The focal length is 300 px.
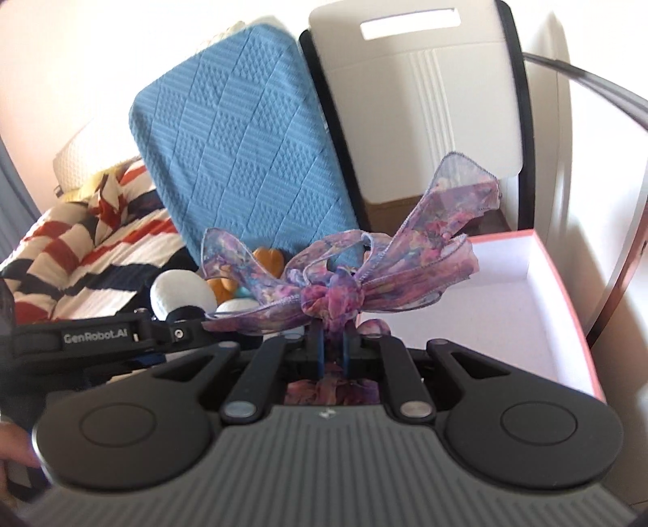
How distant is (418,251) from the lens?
12.9cm

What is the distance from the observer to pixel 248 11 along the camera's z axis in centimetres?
91.1

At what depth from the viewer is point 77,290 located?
2.300 ft

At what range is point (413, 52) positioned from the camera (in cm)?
33.6

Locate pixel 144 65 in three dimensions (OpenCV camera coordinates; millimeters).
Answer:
(-907, -944, 1049)

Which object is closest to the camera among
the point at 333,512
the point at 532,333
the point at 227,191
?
the point at 333,512

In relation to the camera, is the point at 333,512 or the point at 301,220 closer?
the point at 333,512

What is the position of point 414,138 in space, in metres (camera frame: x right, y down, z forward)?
(0.126, -0.176, 0.408)

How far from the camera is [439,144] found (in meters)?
0.406

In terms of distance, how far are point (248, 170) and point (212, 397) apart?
0.436 metres

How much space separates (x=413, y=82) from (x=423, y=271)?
1.146ft

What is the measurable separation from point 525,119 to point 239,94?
42.7 centimetres

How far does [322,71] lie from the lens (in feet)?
1.200

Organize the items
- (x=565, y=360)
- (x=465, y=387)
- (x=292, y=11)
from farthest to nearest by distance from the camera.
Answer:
(x=292, y=11)
(x=565, y=360)
(x=465, y=387)

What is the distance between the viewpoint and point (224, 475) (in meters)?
0.038

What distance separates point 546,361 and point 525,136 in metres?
0.340

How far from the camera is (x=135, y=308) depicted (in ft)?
1.708

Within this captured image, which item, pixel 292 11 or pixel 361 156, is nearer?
pixel 361 156

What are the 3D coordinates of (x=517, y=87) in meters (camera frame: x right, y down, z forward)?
(0.272, -0.248, 0.324)

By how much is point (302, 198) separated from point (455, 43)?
13.06 inches

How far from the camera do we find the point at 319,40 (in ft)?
1.127

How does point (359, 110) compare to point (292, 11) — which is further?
point (292, 11)

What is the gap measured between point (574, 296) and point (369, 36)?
1.913 feet
